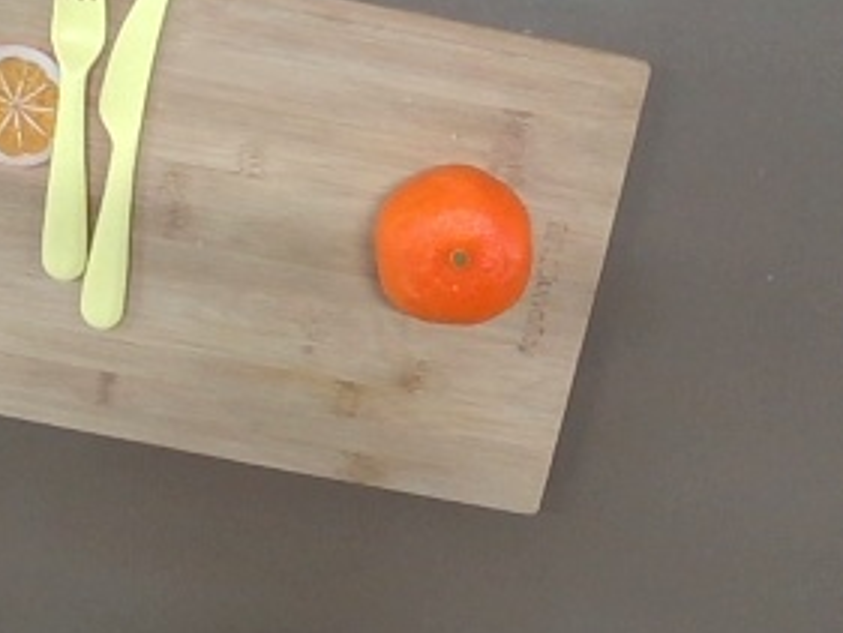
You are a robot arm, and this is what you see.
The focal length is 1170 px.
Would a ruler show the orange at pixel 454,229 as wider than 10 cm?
No
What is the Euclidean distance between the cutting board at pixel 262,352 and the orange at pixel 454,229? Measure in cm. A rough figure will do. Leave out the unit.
13
